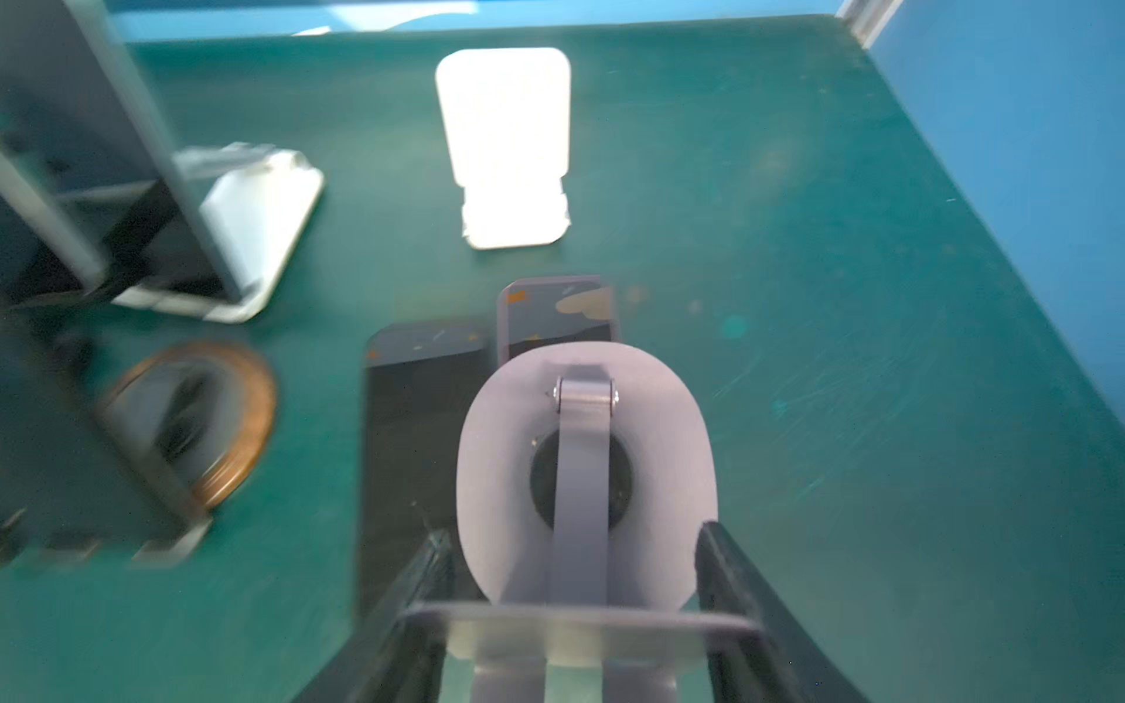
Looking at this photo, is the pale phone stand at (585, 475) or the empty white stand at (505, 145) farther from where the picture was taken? the empty white stand
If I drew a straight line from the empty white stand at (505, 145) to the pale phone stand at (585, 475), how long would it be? 18.9 centimeters
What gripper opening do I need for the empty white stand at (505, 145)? 7.2 centimeters
